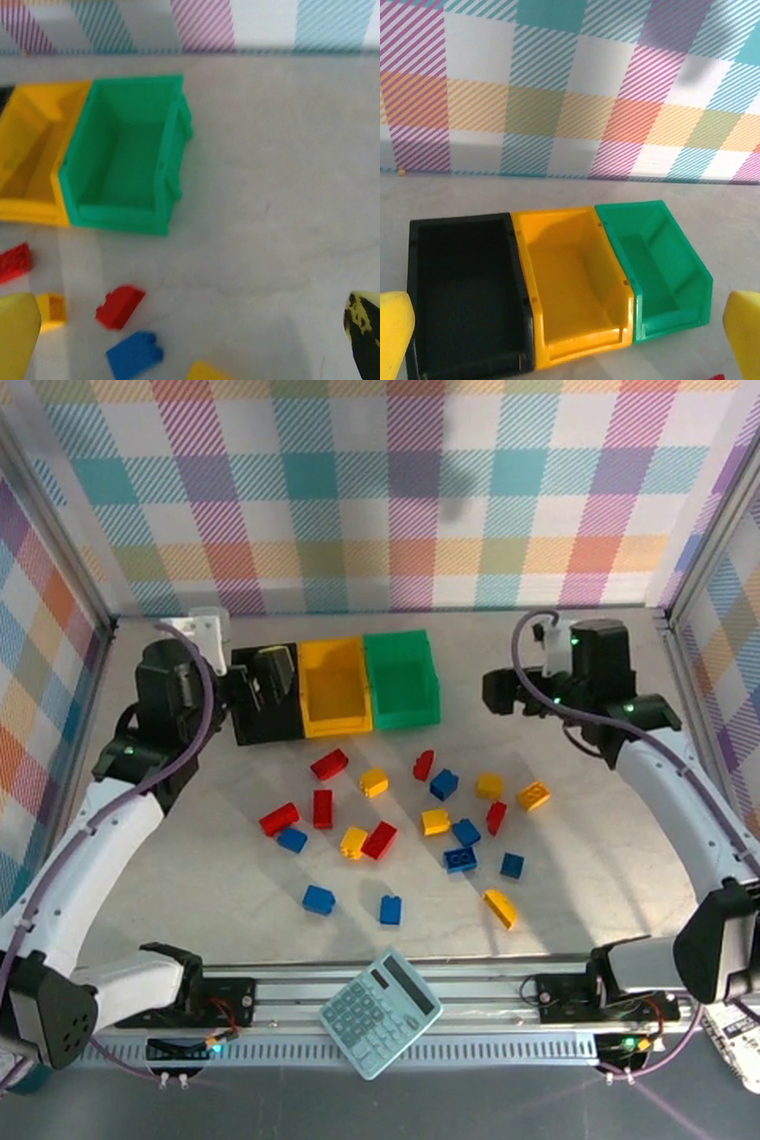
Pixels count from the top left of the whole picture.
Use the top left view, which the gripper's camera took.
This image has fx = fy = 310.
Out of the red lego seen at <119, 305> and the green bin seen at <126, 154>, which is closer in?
The red lego.
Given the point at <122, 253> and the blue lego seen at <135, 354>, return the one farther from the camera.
The point at <122, 253>.
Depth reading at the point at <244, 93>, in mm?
430 mm.
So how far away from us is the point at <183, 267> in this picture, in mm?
342 mm.
